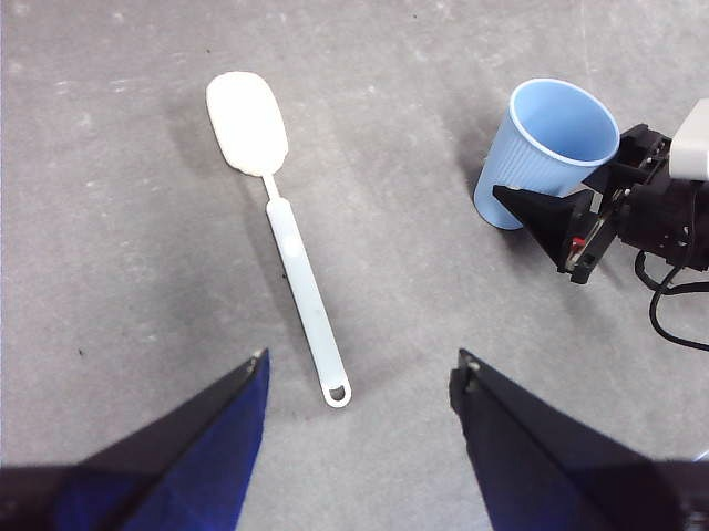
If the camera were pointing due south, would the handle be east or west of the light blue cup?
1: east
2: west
1
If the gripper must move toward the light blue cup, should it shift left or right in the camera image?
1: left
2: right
2
